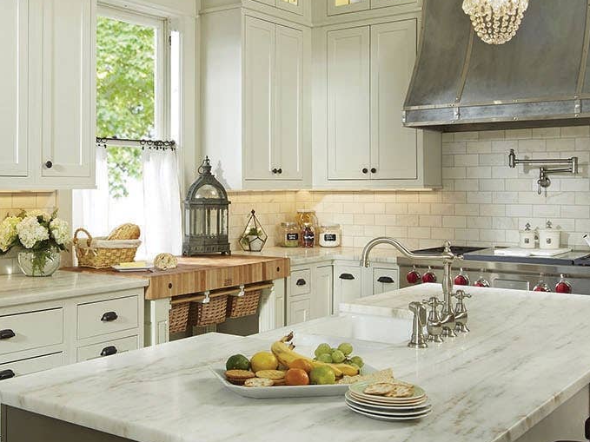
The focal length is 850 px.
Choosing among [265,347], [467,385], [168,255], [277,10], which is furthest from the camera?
[277,10]

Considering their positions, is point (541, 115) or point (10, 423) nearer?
point (10, 423)

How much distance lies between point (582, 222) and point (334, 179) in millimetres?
1583

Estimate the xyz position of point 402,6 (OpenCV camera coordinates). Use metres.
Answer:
(0.67, -1.41, 5.94)

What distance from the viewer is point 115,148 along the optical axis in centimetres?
499

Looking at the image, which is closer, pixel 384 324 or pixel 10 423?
pixel 10 423

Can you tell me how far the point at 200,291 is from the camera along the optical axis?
14.8ft

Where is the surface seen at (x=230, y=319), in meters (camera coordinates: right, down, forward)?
(-0.39, 0.58, 5.03)

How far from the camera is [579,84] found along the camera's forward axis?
16.9 ft

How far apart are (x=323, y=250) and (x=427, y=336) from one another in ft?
11.5

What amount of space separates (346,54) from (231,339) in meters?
3.86

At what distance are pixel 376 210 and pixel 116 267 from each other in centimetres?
256

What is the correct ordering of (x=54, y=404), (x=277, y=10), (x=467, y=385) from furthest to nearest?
(x=277, y=10) > (x=467, y=385) > (x=54, y=404)

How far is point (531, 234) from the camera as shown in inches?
222

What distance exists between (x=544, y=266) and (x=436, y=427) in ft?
11.4

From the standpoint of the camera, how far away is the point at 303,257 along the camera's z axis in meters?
5.68

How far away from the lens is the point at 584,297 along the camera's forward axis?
374 cm

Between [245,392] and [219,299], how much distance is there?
2.86 m

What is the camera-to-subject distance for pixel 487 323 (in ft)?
10.1

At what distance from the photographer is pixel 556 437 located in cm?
305

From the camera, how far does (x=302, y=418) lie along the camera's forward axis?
1.78 m

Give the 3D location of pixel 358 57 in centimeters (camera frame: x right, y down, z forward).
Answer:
(40, -111, 608)

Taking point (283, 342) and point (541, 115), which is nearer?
point (283, 342)
